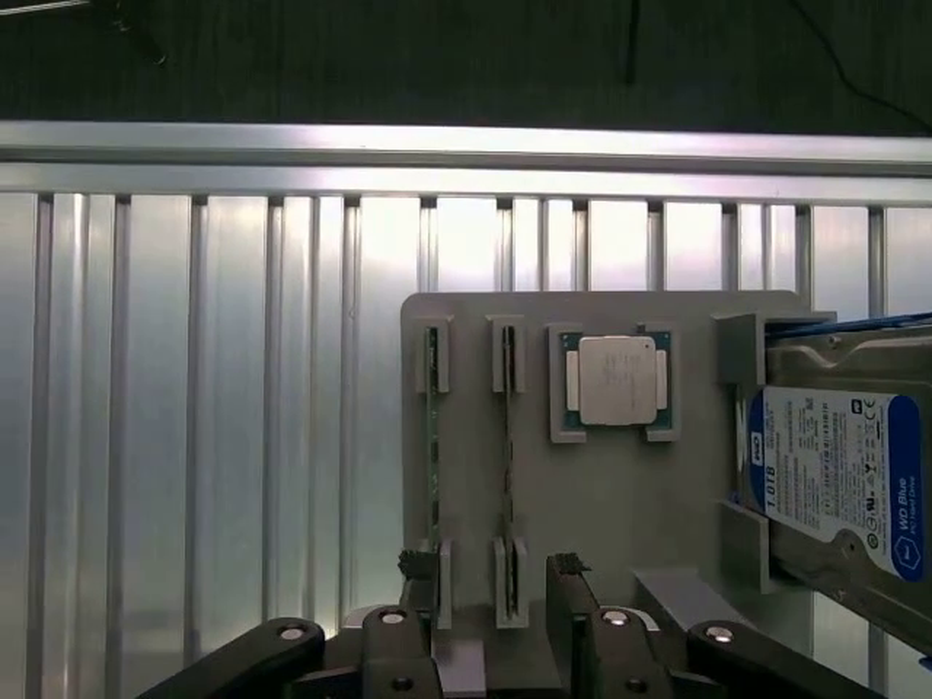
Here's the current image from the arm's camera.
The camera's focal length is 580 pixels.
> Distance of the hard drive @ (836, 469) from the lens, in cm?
21 centimeters
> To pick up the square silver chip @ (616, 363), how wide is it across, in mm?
37 millimeters
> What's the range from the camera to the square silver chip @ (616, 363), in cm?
28 centimeters
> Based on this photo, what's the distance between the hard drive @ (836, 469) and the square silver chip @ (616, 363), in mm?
101 millimeters
